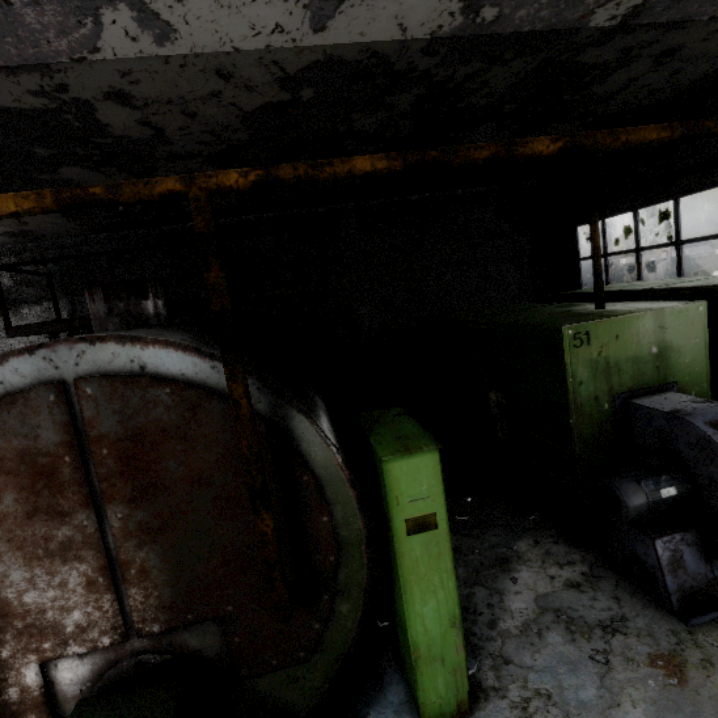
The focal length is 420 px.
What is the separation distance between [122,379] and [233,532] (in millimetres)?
1349

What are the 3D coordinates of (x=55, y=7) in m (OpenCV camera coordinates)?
(-2.94, -3.40, 4.05)

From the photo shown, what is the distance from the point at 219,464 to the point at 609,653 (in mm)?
4117

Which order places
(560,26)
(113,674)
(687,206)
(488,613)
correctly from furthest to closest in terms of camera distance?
1. (687,206)
2. (560,26)
3. (488,613)
4. (113,674)

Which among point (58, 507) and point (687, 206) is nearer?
point (58, 507)

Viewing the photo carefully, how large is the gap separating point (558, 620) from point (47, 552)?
15.7ft

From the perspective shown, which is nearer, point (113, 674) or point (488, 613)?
point (113, 674)

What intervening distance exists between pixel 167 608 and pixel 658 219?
2674 cm

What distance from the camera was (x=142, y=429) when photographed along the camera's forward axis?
9.54ft

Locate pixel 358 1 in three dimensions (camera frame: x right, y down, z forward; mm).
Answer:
(-9, -3940, 4600)

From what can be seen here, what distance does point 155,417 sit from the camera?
2.91 m

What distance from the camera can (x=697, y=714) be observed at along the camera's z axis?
3.39 meters

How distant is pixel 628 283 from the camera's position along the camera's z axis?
10.9m

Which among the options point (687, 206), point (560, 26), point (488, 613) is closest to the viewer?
point (488, 613)

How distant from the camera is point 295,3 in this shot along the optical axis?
4.48m

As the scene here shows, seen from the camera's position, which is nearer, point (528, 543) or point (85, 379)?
point (85, 379)

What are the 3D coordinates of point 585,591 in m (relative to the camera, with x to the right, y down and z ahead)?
(2.60, 2.68, 4.84)

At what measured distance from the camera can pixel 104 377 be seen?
2.83 metres

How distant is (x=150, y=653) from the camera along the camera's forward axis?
3121 mm

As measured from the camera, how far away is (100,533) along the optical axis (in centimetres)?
295

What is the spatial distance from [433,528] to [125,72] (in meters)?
6.35

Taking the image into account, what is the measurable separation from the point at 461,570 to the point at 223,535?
3.68m

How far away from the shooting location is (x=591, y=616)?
4.48 metres
